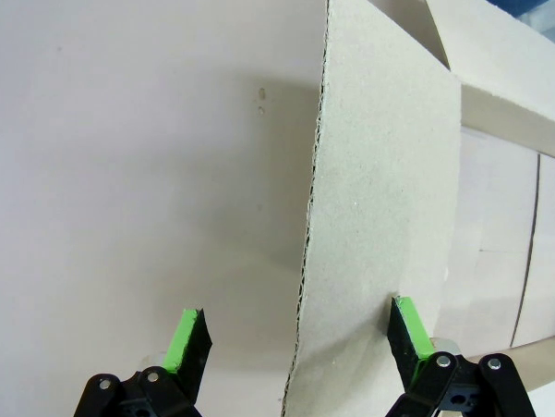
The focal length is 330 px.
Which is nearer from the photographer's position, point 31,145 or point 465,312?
point 31,145

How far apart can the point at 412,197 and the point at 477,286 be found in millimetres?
236

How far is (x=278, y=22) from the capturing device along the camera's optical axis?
262 millimetres

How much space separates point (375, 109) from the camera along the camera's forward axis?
0.13 m

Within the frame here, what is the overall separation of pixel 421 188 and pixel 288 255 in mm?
145

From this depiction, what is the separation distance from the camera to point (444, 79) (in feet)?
0.53

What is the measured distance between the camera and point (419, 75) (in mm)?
146

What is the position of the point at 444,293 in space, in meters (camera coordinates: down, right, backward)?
(0.084, 0.167, -0.298)

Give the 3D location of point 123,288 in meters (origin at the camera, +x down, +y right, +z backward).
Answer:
(0.066, -0.127, -0.252)

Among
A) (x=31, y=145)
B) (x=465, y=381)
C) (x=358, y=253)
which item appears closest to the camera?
(x=465, y=381)

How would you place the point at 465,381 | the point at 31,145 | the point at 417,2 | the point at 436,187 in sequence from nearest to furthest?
1. the point at 465,381
2. the point at 436,187
3. the point at 31,145
4. the point at 417,2

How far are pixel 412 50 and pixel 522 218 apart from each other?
290 millimetres

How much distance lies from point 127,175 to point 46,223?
87mm

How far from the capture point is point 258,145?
26.5 cm

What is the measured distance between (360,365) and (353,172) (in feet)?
0.28

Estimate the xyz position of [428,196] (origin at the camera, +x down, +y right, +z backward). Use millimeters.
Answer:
(-6, 75, -154)

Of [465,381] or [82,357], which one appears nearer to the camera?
[465,381]

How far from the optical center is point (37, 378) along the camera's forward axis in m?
0.24

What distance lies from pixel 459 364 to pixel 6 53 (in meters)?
0.40

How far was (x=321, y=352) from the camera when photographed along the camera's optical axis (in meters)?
0.12

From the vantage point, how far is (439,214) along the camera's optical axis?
0.16 metres

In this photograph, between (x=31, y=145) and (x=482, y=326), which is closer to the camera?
(x=31, y=145)

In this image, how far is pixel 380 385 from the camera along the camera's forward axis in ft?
0.48
